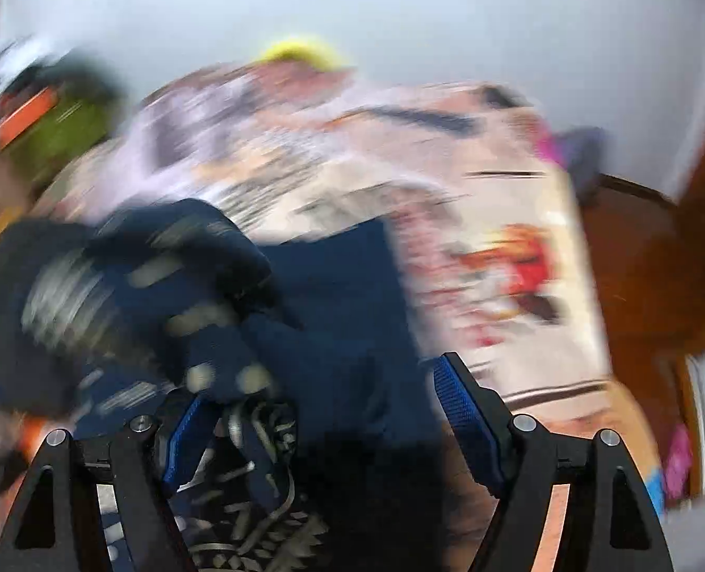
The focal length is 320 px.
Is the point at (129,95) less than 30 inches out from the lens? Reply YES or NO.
NO
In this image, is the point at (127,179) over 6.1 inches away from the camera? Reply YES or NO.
YES
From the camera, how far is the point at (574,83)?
Roughly 36.6 inches
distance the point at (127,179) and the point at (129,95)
Roughly 49.5 inches
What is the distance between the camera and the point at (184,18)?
Roughly 32.1 inches
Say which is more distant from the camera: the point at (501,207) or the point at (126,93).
The point at (126,93)
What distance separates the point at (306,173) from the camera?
Roughly 16.5 inches
